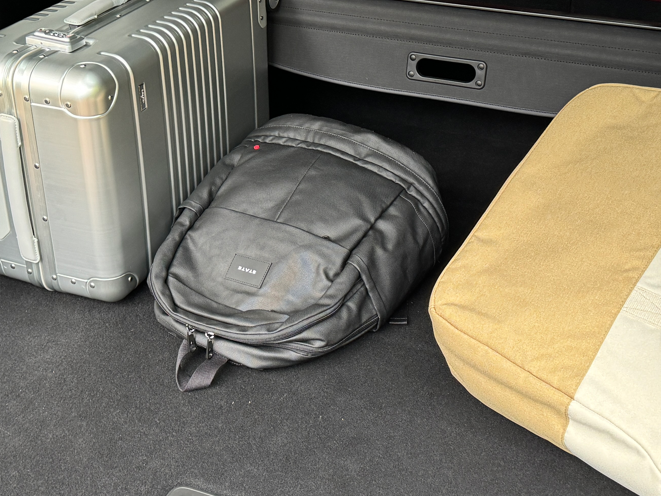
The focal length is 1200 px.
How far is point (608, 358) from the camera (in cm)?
132.4
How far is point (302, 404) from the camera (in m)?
1.530
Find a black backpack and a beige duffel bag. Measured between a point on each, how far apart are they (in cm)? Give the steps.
Black backpack: at (295, 246), depth ≈ 162.8 cm
Beige duffel bag: at (642, 282), depth ≈ 136.2 cm
Difference across the image ≈ 39.7 cm
Depth difference = 162.8 - 136.2 = 26.6 cm
Distance = √(difference across the image² + depth difference²) = √(39.7² + 26.6²) = 47.8 cm
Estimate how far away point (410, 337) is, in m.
1.665
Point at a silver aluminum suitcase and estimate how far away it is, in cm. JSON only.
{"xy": [106, 120], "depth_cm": 154.2}
